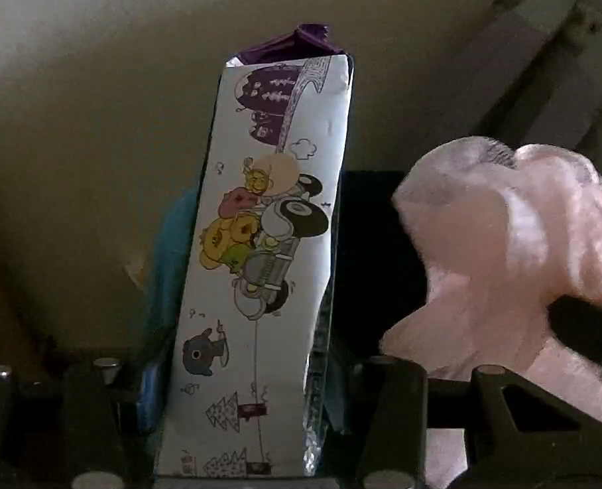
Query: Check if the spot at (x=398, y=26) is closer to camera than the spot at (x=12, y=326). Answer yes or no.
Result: Yes.
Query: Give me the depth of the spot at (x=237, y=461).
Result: ~4.3 inches.
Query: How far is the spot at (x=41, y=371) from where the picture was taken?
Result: ~29.9 inches.
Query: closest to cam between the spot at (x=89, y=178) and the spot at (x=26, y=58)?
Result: The spot at (x=26, y=58).
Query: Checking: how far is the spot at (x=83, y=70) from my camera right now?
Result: ~19.2 inches.
